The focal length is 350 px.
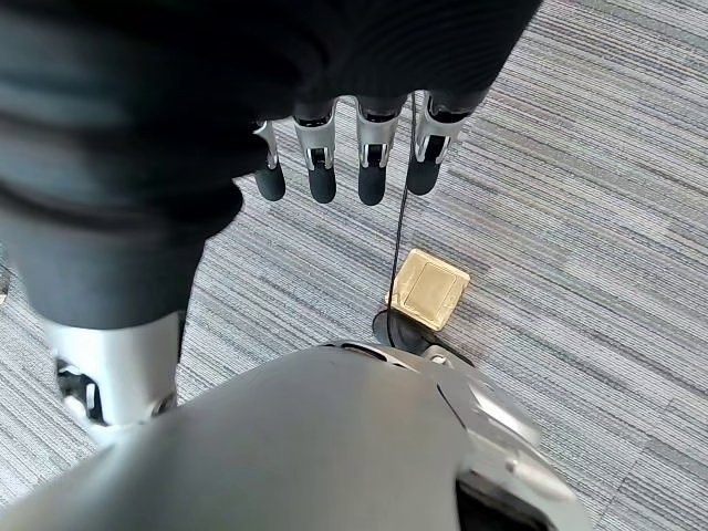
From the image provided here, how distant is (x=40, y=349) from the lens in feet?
2.34

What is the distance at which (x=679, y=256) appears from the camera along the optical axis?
1.635 ft

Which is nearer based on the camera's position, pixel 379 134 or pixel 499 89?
pixel 379 134

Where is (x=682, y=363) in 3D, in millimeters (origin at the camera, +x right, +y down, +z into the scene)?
(490, 115, 492)

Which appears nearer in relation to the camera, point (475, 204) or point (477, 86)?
point (477, 86)

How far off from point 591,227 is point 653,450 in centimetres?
33.2

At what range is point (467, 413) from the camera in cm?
22.3

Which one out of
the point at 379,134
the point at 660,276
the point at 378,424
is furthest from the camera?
the point at 660,276

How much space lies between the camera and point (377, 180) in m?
0.18

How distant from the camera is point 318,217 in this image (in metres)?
0.59

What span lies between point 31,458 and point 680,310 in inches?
46.28

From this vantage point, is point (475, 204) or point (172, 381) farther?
point (475, 204)

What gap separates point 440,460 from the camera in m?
0.11

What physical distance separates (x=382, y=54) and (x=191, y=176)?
1.81 inches

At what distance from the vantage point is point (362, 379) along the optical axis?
12.3cm

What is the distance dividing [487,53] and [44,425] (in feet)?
3.09

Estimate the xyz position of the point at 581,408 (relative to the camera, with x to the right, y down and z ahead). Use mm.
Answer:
(357, 185, 513)

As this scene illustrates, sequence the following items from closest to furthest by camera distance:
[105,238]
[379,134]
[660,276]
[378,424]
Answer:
1. [105,238]
2. [378,424]
3. [379,134]
4. [660,276]

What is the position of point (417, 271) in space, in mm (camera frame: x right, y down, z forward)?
(127, -18, 552)

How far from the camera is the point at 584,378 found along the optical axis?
20.21 inches

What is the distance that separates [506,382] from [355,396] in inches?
19.82

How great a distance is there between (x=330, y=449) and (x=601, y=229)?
59.5 centimetres

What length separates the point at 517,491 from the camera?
0.400ft
